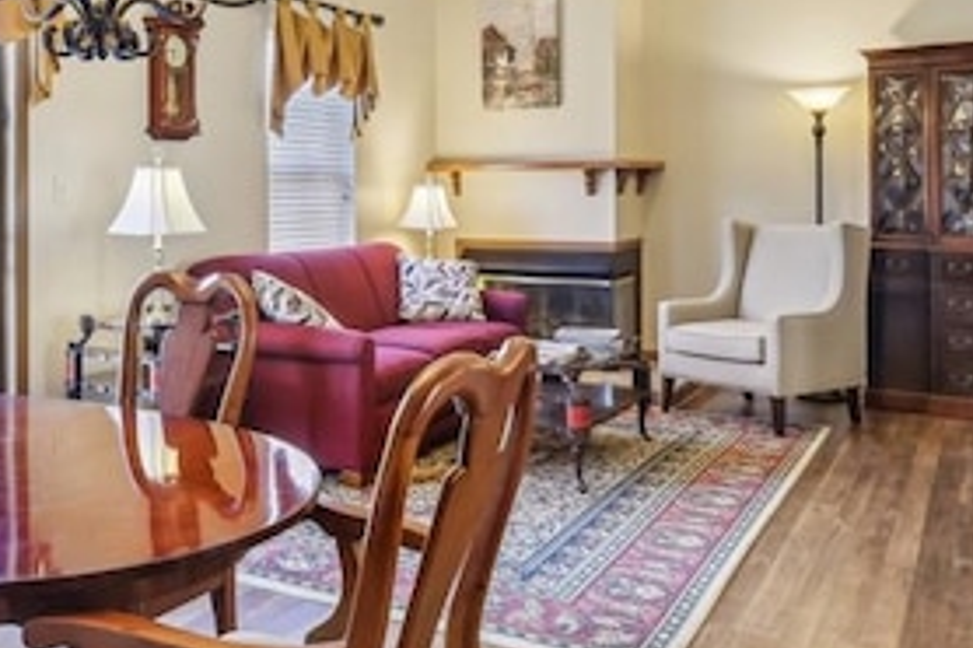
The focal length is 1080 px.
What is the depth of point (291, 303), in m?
4.55
